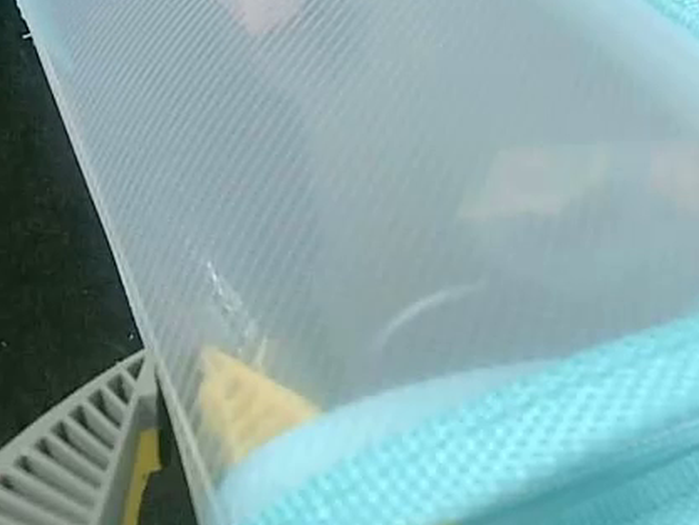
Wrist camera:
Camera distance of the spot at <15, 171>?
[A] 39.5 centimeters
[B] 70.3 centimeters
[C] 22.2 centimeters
[C] 22.2 centimeters
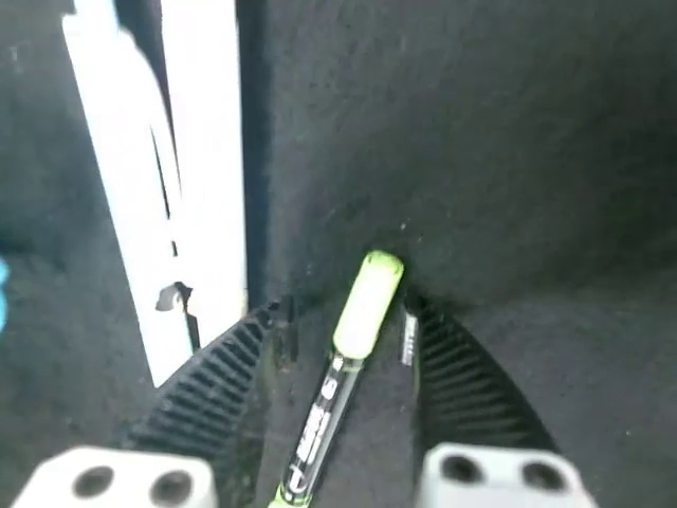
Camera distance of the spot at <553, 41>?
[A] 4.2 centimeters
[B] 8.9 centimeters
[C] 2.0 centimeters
[B] 8.9 centimeters
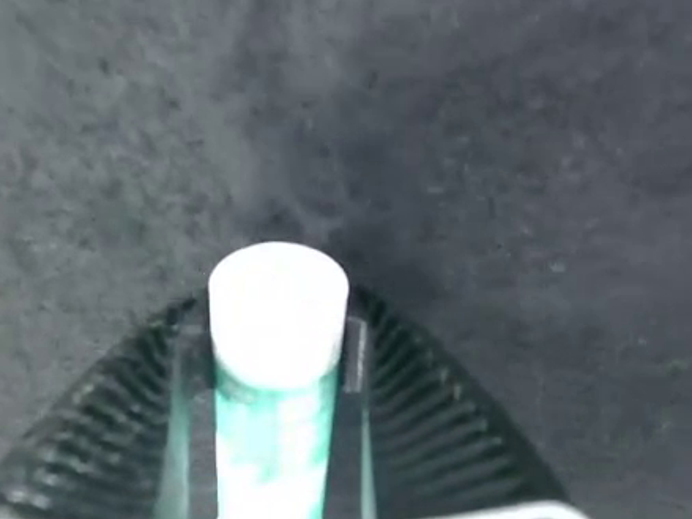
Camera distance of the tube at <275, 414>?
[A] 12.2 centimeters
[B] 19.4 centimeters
[A] 12.2 centimeters
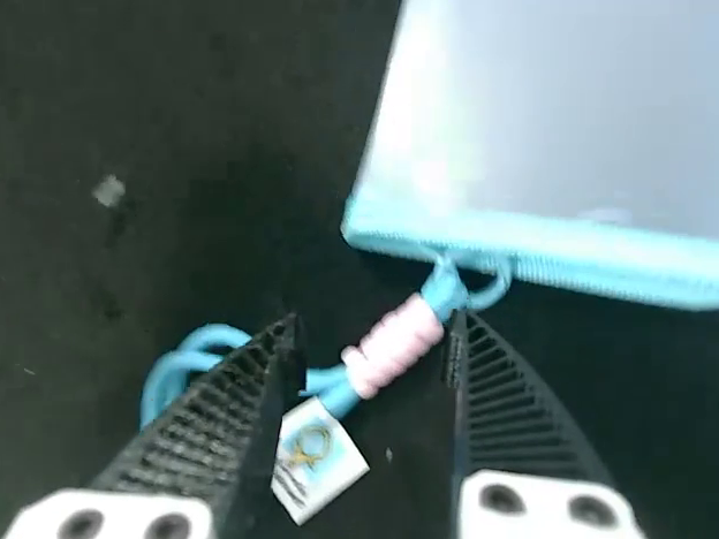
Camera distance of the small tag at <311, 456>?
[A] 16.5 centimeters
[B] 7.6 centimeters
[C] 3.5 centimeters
[A] 16.5 centimeters
